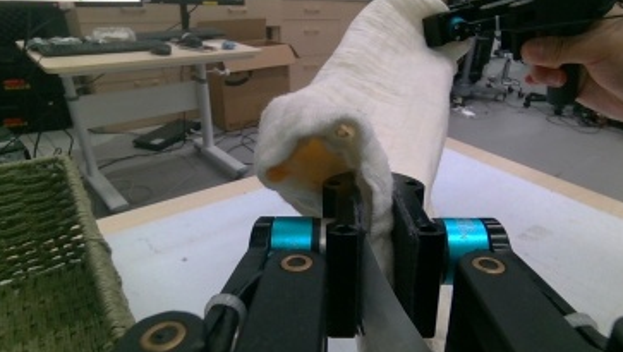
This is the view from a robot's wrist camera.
Q1. i need the depth for the point at column 467, row 272
A1. approx. 0.07 m

Q2. Is the point at column 229, row 0 in excess of 2.5 m from the lens? (Y/N)
A2. N

Q3. So is the point at column 139, row 12 further from the camera than 1 m, would you say? (Y/N)
A3. Y

Q4. Which sits in front relative to the camera, the point at column 184, row 0 or the point at column 395, row 234?
A4. the point at column 395, row 234

Q5. For this image, is the point at column 368, row 309 less than 0.1 m away from the camera? (Y/N)
A5. Y

